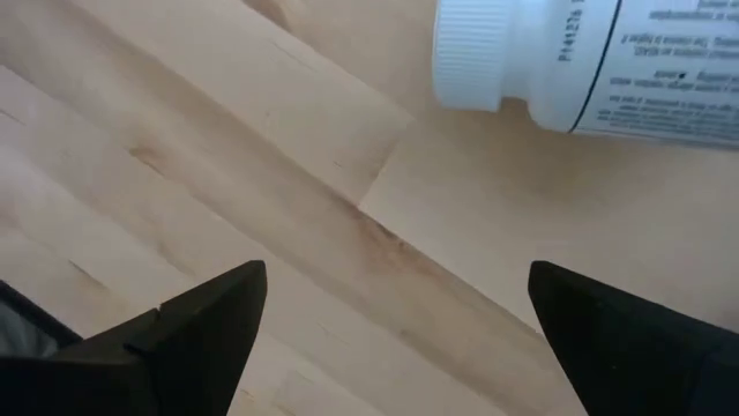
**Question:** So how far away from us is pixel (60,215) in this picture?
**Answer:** about 215 mm

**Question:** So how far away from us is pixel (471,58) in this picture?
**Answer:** about 87 mm

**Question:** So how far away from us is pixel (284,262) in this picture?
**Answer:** about 182 mm

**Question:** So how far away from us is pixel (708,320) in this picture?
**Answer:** about 138 mm

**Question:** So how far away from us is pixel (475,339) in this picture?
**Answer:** about 168 mm

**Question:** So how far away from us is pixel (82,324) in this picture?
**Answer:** about 245 mm

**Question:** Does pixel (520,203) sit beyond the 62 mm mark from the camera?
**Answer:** yes

